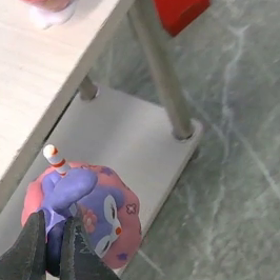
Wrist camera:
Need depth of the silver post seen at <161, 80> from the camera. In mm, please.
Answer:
434 millimetres, roughly.
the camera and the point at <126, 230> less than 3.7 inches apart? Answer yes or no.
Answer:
no
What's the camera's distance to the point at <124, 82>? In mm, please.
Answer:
It's roughly 696 millimetres from the lens.
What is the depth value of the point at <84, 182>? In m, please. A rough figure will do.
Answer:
0.15 metres, roughly.
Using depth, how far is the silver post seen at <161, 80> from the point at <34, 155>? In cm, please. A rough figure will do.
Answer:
My estimate is 20 centimetres.
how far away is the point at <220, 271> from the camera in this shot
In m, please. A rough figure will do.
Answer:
Somewhere near 0.53 metres.
